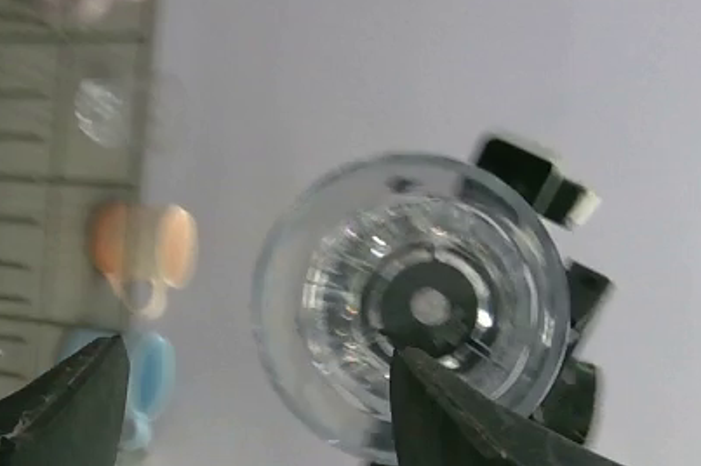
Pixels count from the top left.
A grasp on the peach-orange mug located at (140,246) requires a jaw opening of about 120 millimetres.
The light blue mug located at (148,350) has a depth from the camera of 756 millimetres.
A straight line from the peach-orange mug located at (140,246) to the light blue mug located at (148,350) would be 117 millimetres long.
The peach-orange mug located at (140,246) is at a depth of 733 millimetres.
